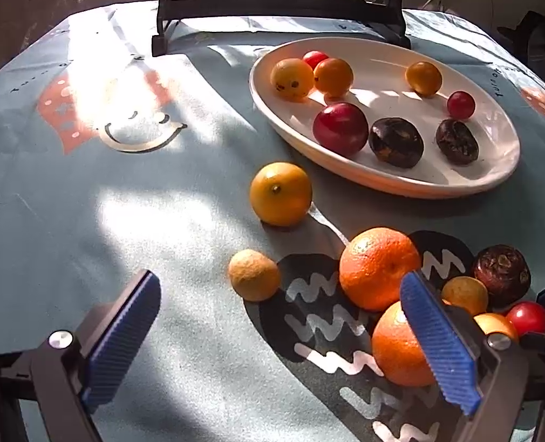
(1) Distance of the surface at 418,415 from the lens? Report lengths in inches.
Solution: 5in from the camera.
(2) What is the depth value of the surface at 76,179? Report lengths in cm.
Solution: Estimated at 21cm.
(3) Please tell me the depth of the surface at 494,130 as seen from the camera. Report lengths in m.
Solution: Estimated at 0.27m.
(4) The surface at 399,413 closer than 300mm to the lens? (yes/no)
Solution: Yes
